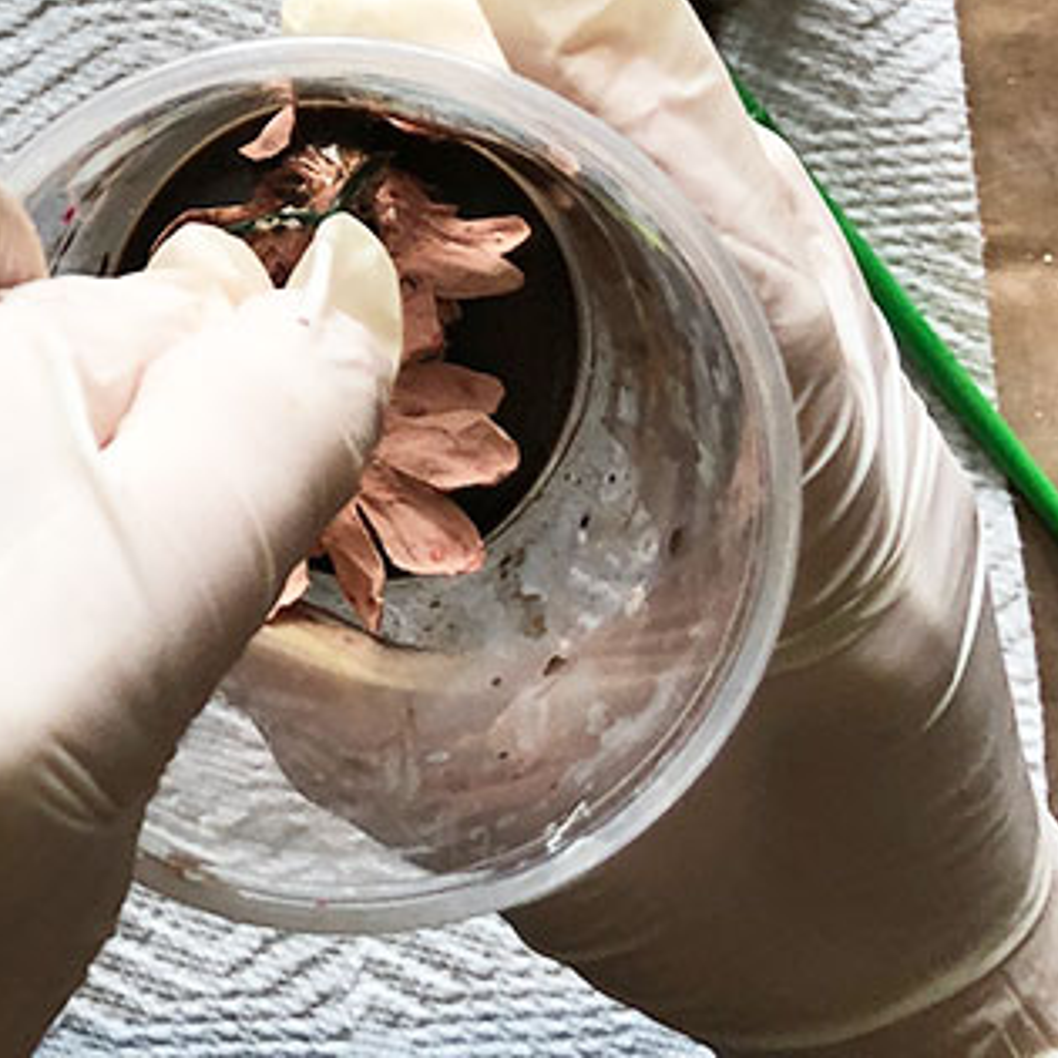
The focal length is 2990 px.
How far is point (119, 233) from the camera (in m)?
0.416
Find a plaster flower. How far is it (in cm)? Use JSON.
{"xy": [424, 384], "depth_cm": 41.4}
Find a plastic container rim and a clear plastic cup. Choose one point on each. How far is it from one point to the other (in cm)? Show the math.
Plastic container rim: pixel (727, 314), depth ≈ 38.8 cm
Clear plastic cup: pixel (569, 565), depth ≈ 41.8 cm
Offset across the image ≈ 3.9 cm
Depth offset = 41.8 - 38.8 = 3.0 cm
Total distance = sqrt(offset across the image^2 + depth offset^2) = sqrt(3.9^2 + 3.0^2) = 4.9 cm
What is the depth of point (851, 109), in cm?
49.0
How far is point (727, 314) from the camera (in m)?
0.388
